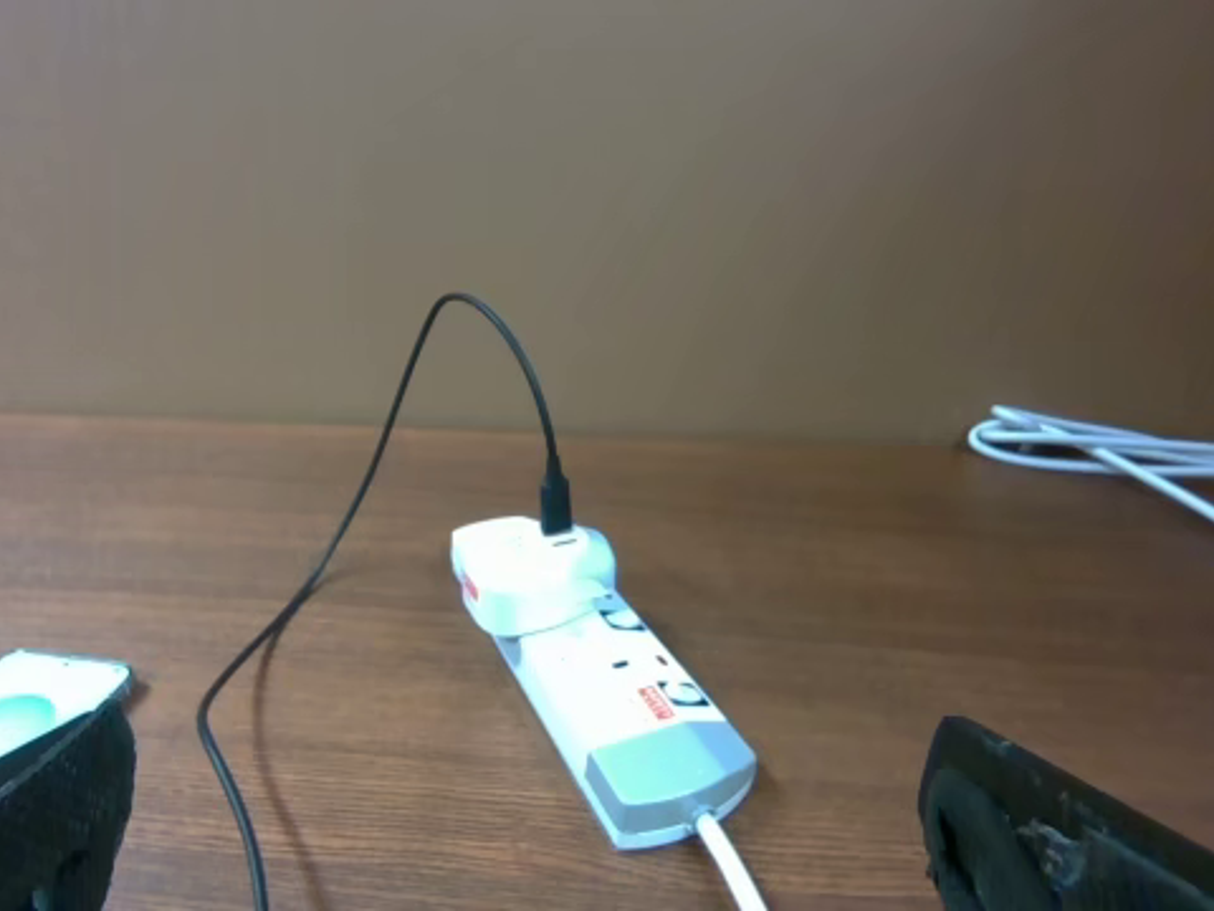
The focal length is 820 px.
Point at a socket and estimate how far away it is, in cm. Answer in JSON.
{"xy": [600, 671], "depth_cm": 35.4}
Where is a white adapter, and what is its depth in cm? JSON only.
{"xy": [537, 570], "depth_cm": 36.8}
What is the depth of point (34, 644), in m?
0.402
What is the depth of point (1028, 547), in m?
0.509
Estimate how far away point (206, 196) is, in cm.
59.3
